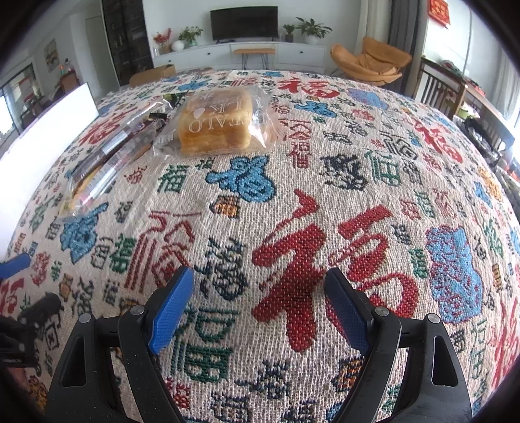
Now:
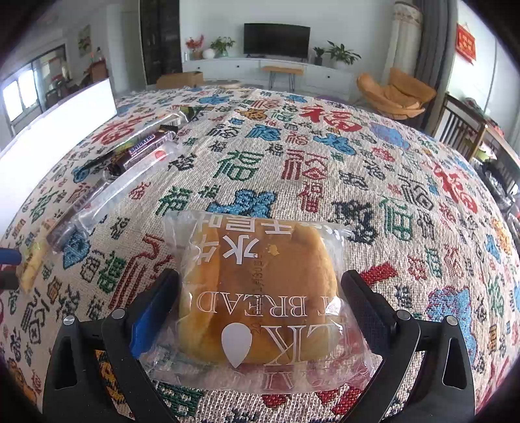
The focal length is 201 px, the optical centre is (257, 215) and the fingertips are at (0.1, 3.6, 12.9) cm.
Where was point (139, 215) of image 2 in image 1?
[141, 196]
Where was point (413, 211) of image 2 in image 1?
[398, 160]
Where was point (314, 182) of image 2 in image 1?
[301, 142]
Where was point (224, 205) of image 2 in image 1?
[222, 172]
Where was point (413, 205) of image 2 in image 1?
[397, 155]
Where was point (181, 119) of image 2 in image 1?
[165, 107]
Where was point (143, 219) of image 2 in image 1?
[146, 198]
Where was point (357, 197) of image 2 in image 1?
[343, 151]
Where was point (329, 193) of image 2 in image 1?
[317, 150]
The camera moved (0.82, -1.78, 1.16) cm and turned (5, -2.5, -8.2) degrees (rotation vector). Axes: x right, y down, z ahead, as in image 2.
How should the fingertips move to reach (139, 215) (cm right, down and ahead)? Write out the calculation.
In image 1: (141, 196)
Lens distortion: large, but it mostly cancels out here
Without the rotation = (141, 196) rotated by (-5, 2.5, 8.2) degrees = (156, 199)
Disparity in x = 156 - 139 = 17 px
Pixels from centre = 156 - 257 = -101 px
Depth = (focal length * move right - pixels from centre * move ahead) / disparity = (201 * 0.82 - (-101) * 1.16) / 17 = (164.82 - (-117.16)) / 17 = 281.98 / 17 = 16.6 cm
Right of the camera ≈ -11.1 cm
Down from the camera ≈ 0.0 cm
From the fingertips = (right, down, depth) - fingertips = (-11.1, 0.0, 16.6) - (0.1, 3.6, 12.9) = (-11.2, -3.6, 3.7) cm
Would closing now pinch that exact spot? no
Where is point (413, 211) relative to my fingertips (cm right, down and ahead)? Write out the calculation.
In image 1: (398, 160)
Lens distortion: too large to triangulate
Depth by eye ≈ 16.1 cm
Right of the camera ≈ 16.1 cm
Down from the camera ≈ -0.4 cm
From the fingertips = (right, down, depth) - fingertips = (16.1, -0.4, 16.1) - (0.1, 3.6, 12.9) = (16.0, -4.0, 3.2) cm
Would closing now pinch that exact spot? no
